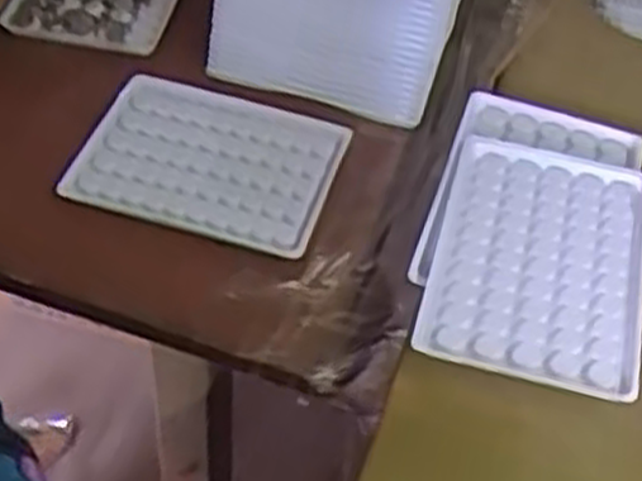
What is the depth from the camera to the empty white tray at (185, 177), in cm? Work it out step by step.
Edges: (91, 132), (327, 196)
True span across the view: about 13.0 cm
Apparent span = sqrt((327 - 91)^2 + (196 - 132)^2) = 245 px
Focal length: about 1010 px
Depth = focal length * true span / apparent span = 1010 * 13.0 / 245 = 53.6 cm
